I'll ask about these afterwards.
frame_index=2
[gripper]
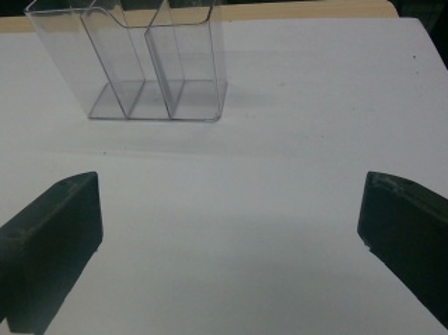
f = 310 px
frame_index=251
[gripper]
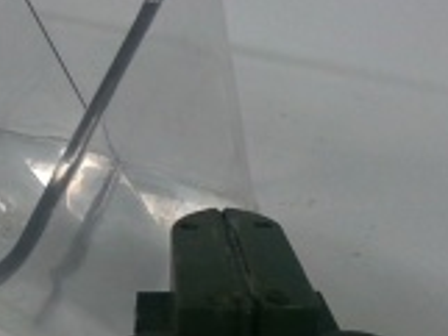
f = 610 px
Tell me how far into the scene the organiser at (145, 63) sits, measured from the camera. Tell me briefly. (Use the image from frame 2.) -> Looks like 21.5 cm.
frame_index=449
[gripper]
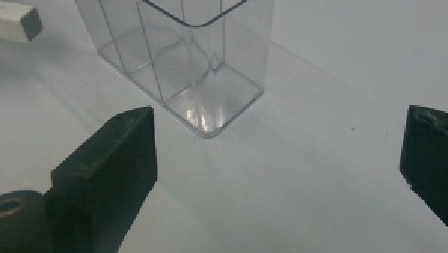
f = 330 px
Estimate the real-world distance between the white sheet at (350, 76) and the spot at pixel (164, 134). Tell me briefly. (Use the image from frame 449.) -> I'd say 14.2 cm.
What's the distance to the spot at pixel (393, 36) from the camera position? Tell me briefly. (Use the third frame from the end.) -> It's 31.3 cm away.
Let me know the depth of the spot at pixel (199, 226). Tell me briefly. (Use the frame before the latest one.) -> It's about 10.3 cm away.
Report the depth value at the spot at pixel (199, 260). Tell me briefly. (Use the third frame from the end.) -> Somewhere near 18.6 cm.
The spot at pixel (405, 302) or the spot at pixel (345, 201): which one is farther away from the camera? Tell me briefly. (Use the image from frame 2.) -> The spot at pixel (345, 201) lies farther out.
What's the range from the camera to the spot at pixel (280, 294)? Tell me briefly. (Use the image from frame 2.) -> It's 17.1 cm away.
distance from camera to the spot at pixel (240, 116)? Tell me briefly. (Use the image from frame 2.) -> 26.2 cm from the camera.
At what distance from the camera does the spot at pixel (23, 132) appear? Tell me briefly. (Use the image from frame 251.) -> Maybe 17.7 cm.
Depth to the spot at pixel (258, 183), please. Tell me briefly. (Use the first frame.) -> It's 21.8 cm away.
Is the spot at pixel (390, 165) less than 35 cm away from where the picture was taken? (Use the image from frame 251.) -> Yes.
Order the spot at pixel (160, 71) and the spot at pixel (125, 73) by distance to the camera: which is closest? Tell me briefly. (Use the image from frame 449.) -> The spot at pixel (160, 71) is nearer.
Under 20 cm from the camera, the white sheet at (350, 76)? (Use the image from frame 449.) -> No.
